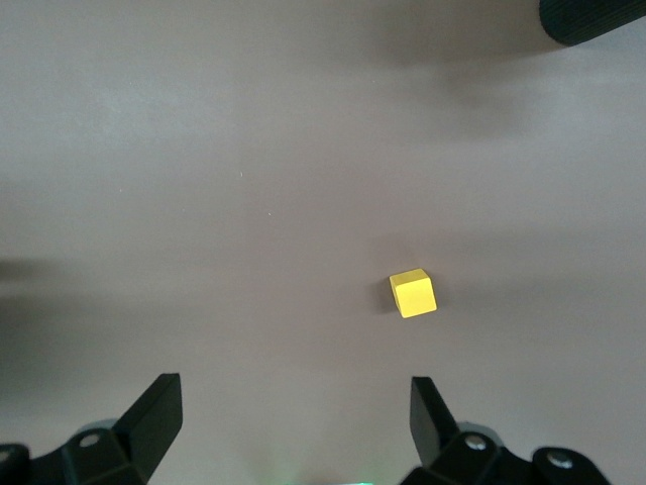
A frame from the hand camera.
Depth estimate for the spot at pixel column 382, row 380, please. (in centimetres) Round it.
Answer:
61 cm
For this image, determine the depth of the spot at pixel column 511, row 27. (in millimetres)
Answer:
498 mm
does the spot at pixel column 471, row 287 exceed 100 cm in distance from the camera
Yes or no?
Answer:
no
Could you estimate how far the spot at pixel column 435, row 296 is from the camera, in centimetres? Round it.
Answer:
58 cm
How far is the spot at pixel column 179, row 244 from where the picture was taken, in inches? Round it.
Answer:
22 in
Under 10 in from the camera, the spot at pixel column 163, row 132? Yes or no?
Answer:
no
